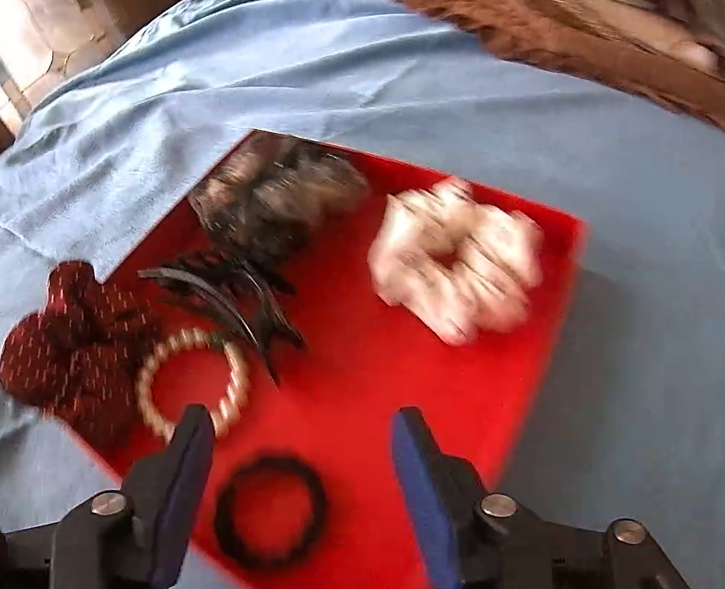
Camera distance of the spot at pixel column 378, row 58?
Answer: 0.41 m
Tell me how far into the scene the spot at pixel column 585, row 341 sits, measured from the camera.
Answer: 0.23 m
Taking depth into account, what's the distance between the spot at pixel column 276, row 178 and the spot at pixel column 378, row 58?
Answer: 0.24 m
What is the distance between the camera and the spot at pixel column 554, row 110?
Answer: 0.34 m
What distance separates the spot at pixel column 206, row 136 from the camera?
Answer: 0.37 m
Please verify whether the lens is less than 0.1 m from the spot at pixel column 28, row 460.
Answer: no
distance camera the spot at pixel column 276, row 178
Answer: 0.24 m
